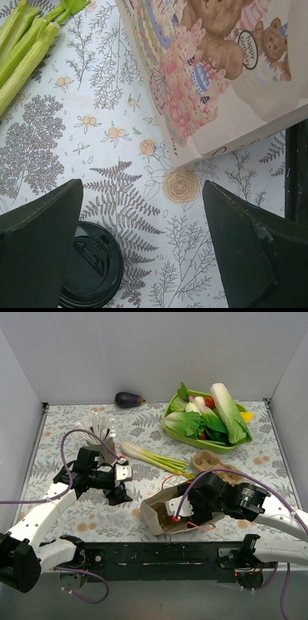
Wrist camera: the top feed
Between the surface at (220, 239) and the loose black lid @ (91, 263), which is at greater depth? The loose black lid @ (91, 263) is deeper.
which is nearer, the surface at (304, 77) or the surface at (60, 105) It looks like the surface at (304, 77) is nearer.
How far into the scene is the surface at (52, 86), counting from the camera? Its depth is about 30.7 cm.
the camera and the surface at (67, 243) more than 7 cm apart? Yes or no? yes
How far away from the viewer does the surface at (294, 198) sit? Its depth is about 27.8 cm.
